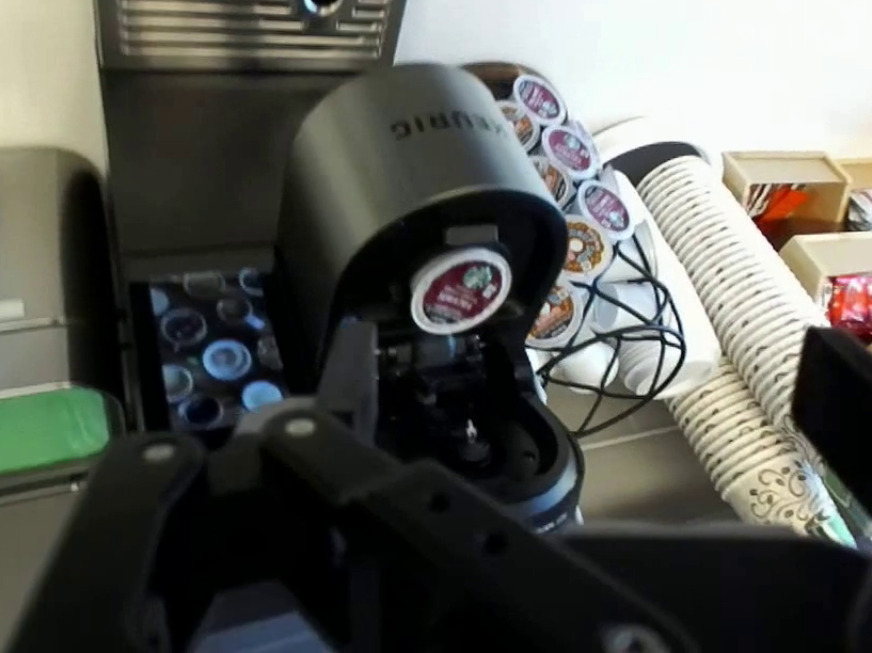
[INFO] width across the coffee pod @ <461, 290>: 49 mm
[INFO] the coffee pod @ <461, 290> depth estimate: 364 mm
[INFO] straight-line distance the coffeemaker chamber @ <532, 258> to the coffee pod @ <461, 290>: 47 mm
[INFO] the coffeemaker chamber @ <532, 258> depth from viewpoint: 391 mm
